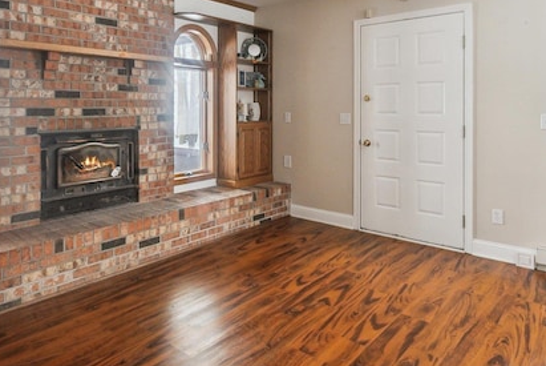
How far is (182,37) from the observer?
446cm

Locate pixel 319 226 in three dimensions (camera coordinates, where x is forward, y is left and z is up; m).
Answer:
(4.80, -0.48, -0.46)

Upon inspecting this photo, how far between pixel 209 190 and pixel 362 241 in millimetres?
1633

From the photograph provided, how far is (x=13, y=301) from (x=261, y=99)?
3.52m

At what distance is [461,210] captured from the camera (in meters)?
4.07

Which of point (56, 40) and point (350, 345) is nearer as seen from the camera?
point (350, 345)

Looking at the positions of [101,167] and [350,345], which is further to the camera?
[101,167]

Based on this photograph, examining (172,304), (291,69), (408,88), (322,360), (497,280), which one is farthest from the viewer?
(291,69)

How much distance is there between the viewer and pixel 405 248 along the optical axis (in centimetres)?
419

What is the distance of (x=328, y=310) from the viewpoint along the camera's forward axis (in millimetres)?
2840

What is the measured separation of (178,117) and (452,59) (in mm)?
2681

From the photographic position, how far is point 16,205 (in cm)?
299

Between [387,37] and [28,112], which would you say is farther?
[387,37]

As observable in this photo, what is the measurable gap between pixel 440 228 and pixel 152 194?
270 centimetres

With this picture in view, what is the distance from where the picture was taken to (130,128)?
3.78 m

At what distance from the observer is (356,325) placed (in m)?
2.67

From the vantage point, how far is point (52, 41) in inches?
120

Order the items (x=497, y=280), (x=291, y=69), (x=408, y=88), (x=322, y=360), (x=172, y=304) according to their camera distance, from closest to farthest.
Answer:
(x=322, y=360)
(x=172, y=304)
(x=497, y=280)
(x=408, y=88)
(x=291, y=69)

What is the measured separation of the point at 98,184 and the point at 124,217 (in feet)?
1.45

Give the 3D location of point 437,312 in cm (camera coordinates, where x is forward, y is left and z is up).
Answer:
(292, -102, -80)

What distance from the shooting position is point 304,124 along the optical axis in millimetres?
5000

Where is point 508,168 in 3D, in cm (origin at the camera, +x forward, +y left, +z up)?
(383, -192, 14)

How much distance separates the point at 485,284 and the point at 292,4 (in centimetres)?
342
